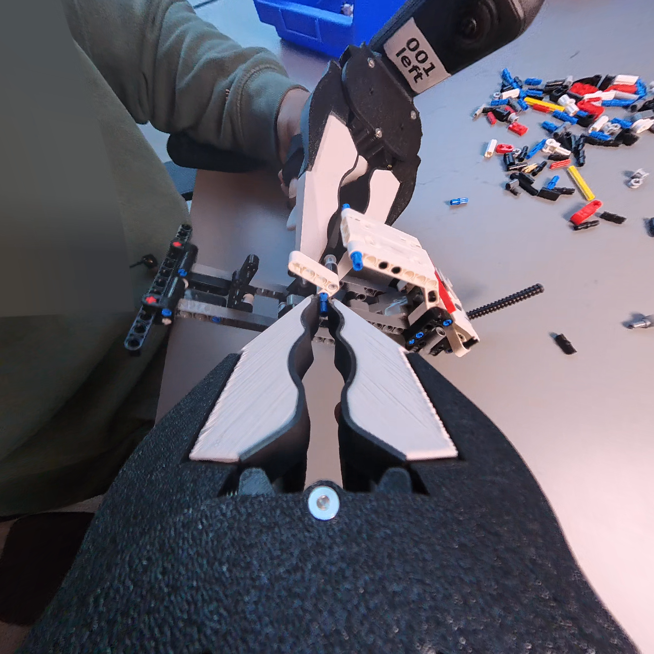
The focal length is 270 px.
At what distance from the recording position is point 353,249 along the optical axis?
13.5 centimetres

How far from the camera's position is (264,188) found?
1.100 feet

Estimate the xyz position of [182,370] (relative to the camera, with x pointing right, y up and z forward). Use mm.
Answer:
(-142, -43, 270)

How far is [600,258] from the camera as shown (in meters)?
0.222

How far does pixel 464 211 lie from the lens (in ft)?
0.865

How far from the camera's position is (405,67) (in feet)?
0.589

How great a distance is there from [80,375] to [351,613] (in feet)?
0.930

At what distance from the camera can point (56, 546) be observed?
300mm

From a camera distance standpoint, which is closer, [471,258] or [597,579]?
[597,579]

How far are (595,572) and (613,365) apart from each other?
0.130 m

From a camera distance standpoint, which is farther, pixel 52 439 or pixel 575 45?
pixel 575 45

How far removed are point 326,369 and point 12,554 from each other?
1.400ft

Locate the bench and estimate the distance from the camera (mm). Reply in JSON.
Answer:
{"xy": [530, 407], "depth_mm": 197}

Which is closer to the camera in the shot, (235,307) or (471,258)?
(235,307)

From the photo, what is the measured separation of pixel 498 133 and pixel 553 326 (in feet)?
0.706

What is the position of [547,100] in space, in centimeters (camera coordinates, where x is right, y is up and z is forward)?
(23.1, 23.7, 28.7)

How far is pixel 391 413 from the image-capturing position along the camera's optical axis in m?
0.074

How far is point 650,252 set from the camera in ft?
0.706
